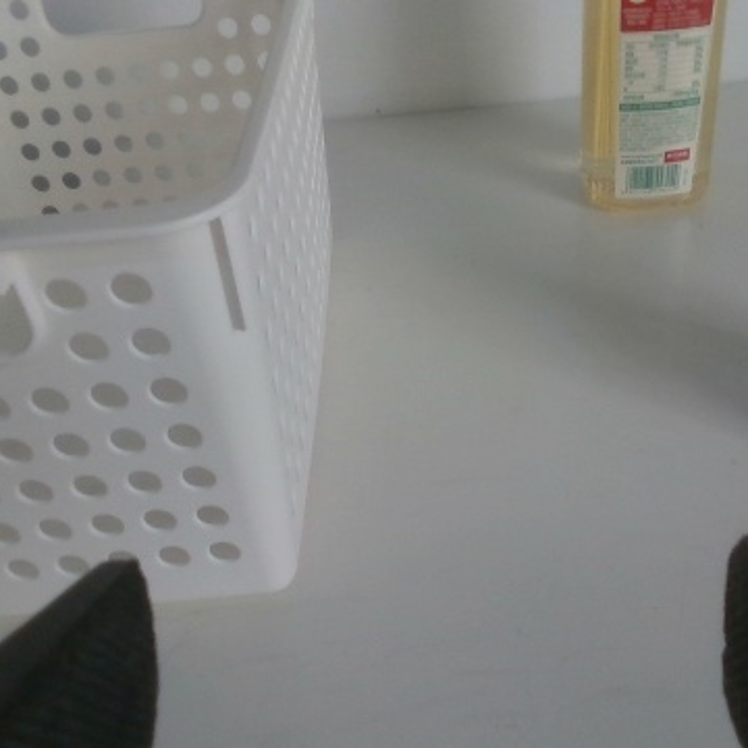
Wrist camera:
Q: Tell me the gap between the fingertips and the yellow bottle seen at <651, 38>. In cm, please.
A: 34.9 cm.
